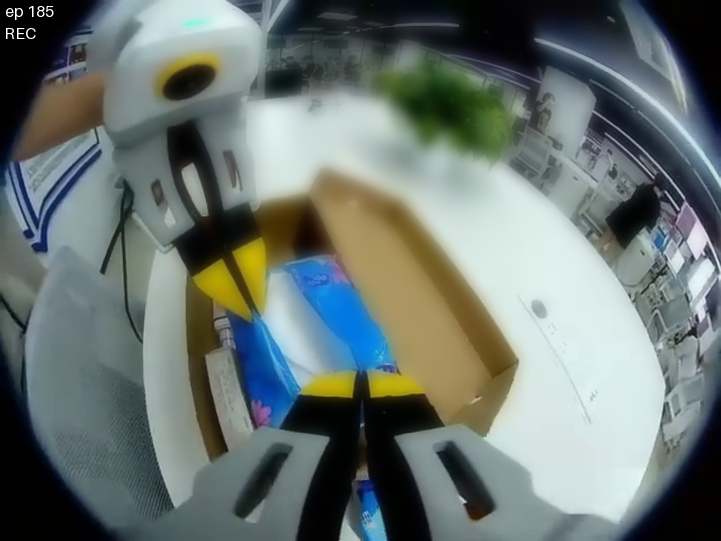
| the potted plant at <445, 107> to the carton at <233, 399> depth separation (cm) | 26 |
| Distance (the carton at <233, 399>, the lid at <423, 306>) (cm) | 21 |
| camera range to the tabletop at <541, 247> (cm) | 46 |
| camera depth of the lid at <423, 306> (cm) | 26 |
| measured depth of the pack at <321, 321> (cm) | 14 |
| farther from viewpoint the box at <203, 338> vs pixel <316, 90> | pixel <316, 90> |
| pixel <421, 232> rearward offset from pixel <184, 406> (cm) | 17 |
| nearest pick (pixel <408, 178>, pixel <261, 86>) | pixel <408, 178> |
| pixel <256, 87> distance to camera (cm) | 156 |
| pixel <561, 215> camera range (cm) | 63 |
